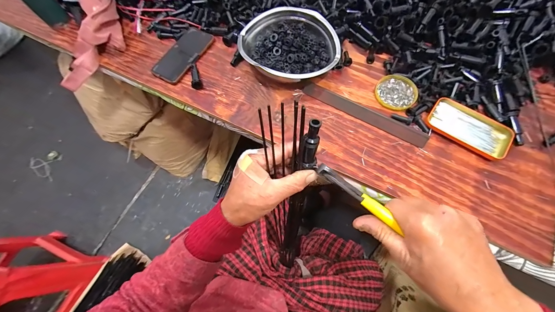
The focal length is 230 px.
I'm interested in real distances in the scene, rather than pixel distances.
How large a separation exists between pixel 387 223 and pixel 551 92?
22.62 inches

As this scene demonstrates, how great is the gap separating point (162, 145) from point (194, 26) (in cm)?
62.7

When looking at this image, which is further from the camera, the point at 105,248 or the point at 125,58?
the point at 105,248

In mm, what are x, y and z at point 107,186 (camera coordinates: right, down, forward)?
(-954, 170, 1313)

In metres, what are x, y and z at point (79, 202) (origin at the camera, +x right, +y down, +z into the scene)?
(-1.095, 0.258, 1.294)

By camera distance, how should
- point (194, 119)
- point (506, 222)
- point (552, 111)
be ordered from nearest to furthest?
1. point (506, 222)
2. point (552, 111)
3. point (194, 119)

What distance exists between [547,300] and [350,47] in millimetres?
605

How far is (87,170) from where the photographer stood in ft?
4.242

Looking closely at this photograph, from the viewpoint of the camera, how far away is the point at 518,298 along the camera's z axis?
0.190 metres

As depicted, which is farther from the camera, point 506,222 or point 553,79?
point 553,79

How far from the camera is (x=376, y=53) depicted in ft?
1.867

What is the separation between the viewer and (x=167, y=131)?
1.024 meters

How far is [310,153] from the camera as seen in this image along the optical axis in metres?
0.270

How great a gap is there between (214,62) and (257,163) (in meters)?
0.403

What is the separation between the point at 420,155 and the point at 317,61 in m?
0.291

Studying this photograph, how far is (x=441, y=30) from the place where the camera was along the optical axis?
0.532 m

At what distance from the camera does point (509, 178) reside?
1.441ft

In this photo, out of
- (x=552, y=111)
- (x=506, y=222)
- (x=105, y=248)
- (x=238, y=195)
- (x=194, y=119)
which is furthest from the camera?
(x=105, y=248)

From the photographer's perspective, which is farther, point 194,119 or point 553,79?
point 194,119

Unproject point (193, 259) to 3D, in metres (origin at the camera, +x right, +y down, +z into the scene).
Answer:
(-0.107, 0.131, 0.297)

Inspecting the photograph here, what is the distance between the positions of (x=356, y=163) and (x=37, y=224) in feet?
5.587

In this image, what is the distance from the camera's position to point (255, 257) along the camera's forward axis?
0.523 meters

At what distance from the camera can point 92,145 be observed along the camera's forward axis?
4.249 ft
